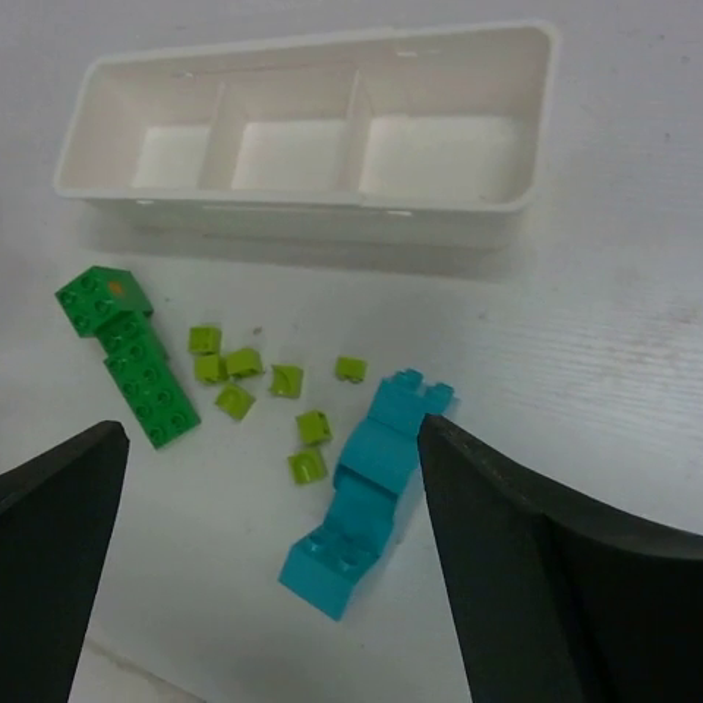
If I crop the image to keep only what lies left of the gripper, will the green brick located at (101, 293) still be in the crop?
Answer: yes
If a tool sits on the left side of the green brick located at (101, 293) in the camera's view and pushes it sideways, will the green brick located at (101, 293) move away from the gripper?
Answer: no
